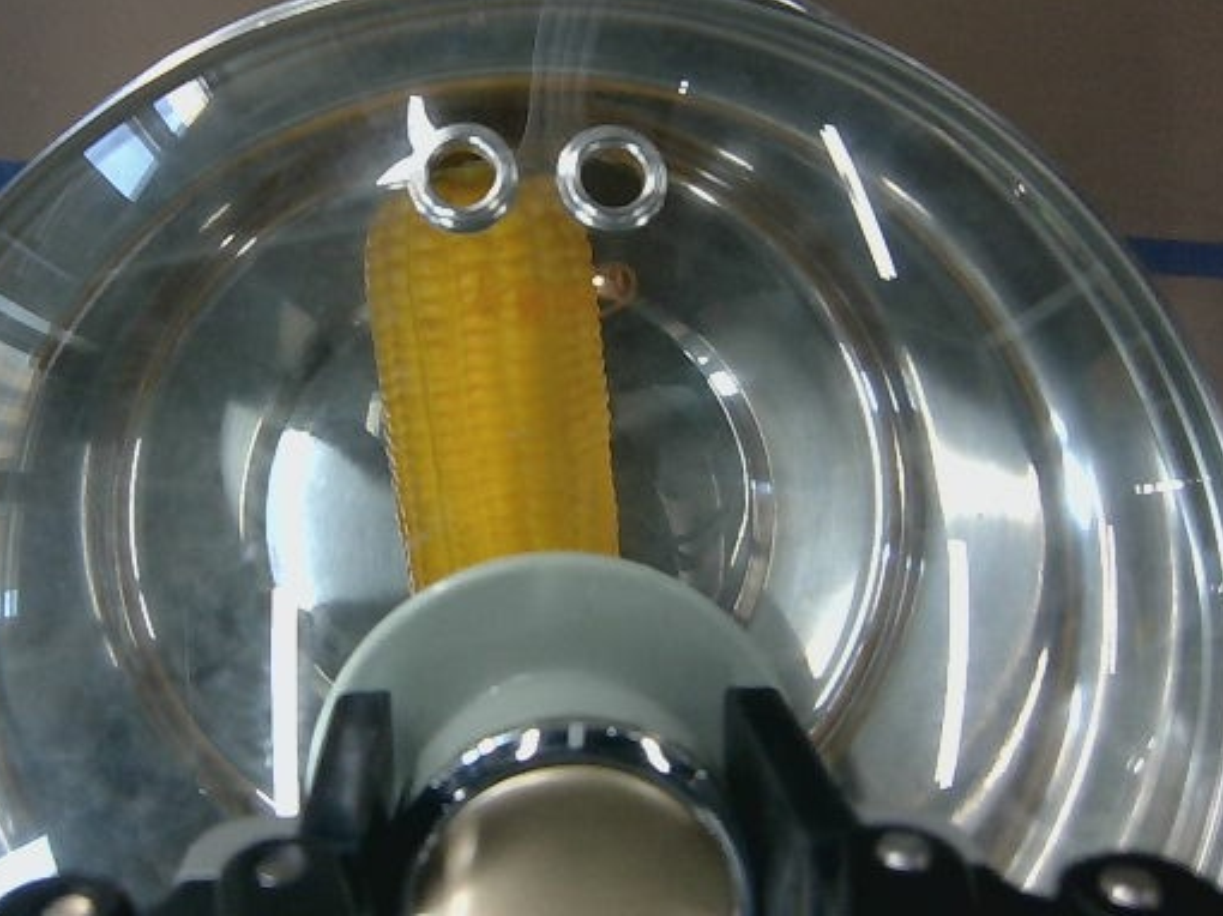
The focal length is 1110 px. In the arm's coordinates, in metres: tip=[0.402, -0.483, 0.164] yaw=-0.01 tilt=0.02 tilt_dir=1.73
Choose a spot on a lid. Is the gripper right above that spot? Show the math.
Lid: at (895, 411)
Where the gripper would land: (557, 749)
Gap right in the image ≈ 0.084 m
Gap up in the image ≈ 0.035 m
Image right, in the arm's axes = (cos(yaw), sin(yaw)) = (cos(-0.01), sin(-0.01)) = (1.000, -0.010)
Image up, in the arm's axes = (-sin(yaw), cos(yaw)) = (0.010, 1.000)
Move = gap right × image right + gap up × image up = 0.084 × (1.000, -0.010) + 0.035 × (0.010, 1.000) = (0.084, 0.034) m
Target = tip + move = (0.402, -0.483) + (0.084, 0.034) = (0.486, -0.449) m
Length of the move = √(0.084² + 0.034²) = 0.091 m
Lined up (within 0.02 m)? 0.091 ≥ 0.02, so no
